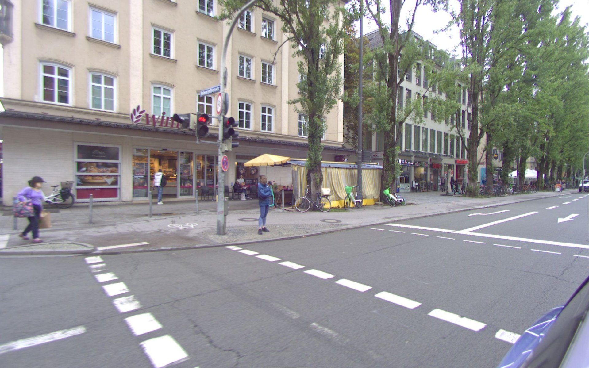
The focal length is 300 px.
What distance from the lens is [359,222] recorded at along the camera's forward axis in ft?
35.3

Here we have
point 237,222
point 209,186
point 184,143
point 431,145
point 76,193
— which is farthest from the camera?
point 431,145

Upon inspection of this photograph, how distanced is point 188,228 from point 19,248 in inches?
149

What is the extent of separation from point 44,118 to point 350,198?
13.1 metres

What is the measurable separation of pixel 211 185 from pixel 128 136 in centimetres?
518

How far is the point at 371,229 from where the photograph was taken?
946 centimetres

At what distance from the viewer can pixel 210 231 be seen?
343 inches

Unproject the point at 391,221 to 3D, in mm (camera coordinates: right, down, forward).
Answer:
(3833, 1501, 11600)

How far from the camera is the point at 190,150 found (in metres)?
17.4

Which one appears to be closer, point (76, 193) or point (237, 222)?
point (237, 222)

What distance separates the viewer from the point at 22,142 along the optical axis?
1253cm

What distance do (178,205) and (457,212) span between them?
13.5m

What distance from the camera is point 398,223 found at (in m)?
10.9

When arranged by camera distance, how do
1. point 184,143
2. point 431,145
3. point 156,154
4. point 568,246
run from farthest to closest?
point 431,145 > point 156,154 > point 184,143 > point 568,246

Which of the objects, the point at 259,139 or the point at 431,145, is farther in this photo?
the point at 431,145

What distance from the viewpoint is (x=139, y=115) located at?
14245mm

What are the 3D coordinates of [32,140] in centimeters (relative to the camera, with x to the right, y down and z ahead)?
(-1079, -160, 1273)

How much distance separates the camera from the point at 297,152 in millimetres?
22321

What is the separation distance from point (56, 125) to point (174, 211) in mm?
5680

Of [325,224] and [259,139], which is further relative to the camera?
[259,139]

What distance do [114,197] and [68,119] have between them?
411cm

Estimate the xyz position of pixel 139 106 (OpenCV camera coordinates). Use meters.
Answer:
(-7.21, -3.38, 14.51)

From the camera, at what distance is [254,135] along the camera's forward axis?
20.0 meters
